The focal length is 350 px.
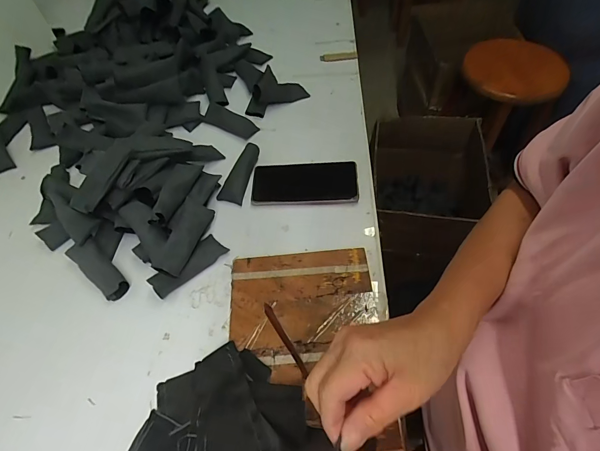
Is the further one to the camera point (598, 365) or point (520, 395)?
point (520, 395)

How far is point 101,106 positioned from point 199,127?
16.3 centimetres

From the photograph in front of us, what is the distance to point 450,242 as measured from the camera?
924 mm

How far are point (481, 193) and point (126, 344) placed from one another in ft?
3.711

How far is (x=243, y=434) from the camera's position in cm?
33.4

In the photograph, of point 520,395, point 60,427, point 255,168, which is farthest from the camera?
point 255,168

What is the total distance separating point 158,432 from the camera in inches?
14.57

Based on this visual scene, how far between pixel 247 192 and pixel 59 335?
315 mm

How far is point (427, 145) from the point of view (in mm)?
1031

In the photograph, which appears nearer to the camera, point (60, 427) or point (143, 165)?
point (60, 427)

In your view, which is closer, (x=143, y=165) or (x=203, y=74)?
(x=143, y=165)

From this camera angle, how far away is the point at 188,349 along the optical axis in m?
0.419

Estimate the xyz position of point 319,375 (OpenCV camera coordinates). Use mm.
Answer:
(14, 105, 242)

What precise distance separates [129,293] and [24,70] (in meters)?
0.570

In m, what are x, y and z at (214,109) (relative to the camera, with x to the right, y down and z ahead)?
(-0.155, -0.211, 0.630)

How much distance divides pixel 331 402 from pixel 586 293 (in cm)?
18.1

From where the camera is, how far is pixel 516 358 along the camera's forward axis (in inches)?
11.13

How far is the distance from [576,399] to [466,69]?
1040 millimetres

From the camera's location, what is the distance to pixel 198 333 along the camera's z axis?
1.407ft

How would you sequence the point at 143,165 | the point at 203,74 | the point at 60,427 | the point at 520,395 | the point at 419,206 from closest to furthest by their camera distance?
1. the point at 520,395
2. the point at 60,427
3. the point at 143,165
4. the point at 203,74
5. the point at 419,206

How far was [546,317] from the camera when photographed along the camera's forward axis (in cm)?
25.5

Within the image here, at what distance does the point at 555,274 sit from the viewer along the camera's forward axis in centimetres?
25.5

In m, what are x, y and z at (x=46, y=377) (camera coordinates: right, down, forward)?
(-0.308, 0.185, 0.422)
